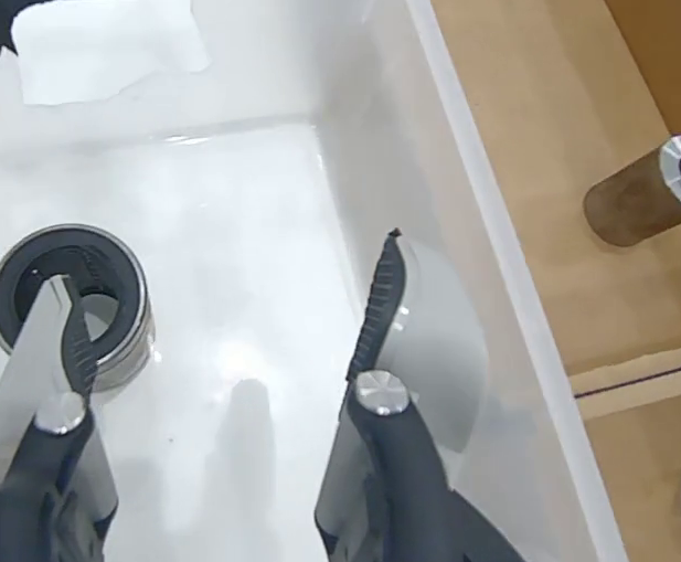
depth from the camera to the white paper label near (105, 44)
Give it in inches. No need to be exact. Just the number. 10
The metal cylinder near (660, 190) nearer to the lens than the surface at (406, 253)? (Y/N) N
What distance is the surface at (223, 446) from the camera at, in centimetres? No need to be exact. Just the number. 23
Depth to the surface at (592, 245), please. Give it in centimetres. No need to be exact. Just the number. 30
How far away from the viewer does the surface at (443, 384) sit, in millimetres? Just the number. 103
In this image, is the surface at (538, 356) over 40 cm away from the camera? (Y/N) N
